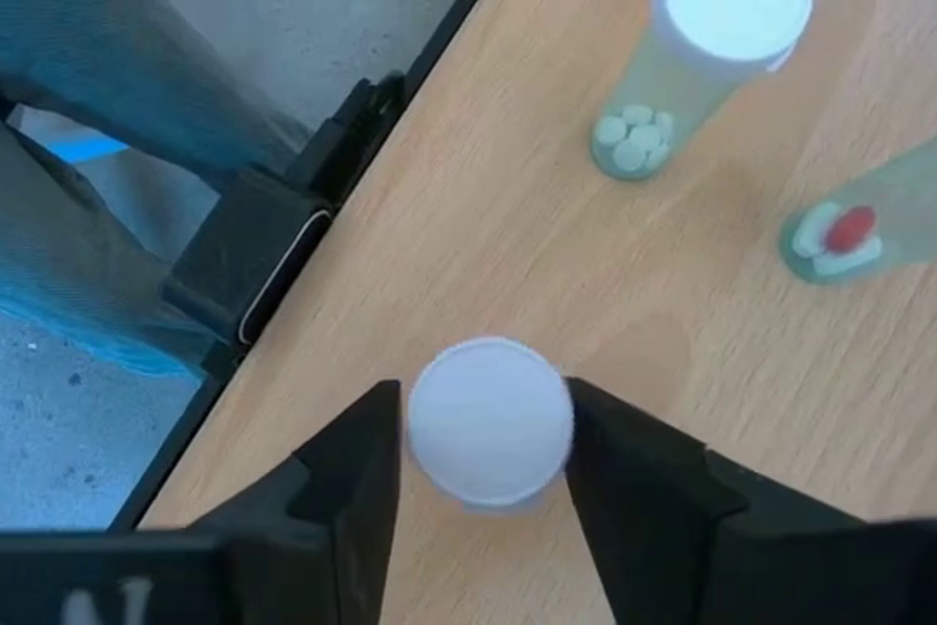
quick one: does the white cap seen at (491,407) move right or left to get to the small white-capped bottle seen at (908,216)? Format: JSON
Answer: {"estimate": "right"}
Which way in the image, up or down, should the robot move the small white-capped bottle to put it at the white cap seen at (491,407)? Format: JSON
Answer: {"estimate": "down"}
